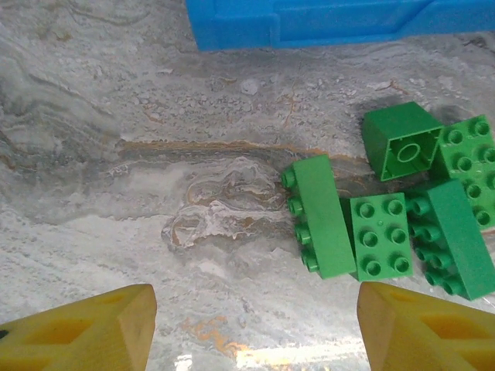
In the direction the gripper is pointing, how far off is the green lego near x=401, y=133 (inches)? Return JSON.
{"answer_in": 3.5}
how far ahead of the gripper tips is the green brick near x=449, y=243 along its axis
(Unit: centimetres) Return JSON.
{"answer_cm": 6.3}
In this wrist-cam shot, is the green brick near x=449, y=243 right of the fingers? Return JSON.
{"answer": true}
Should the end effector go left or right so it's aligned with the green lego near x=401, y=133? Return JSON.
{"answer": "right"}
